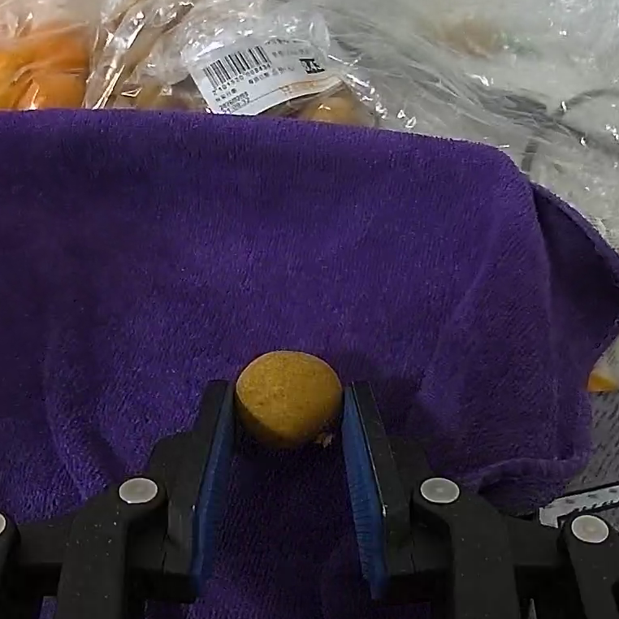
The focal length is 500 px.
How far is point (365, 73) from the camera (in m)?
0.17
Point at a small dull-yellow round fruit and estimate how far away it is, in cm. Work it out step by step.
Position in the image: (289, 396)
Endpoints: (235, 399), (342, 399)
Size in pixels = 342 − 235 = 107 px
Actual size ≈ 2.4 cm
Distance from the camera = focal length × actual size / size in pixels = 500 × 2.4 / 107 = 11.2 cm
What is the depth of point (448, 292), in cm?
13.2
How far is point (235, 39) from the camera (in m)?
0.17
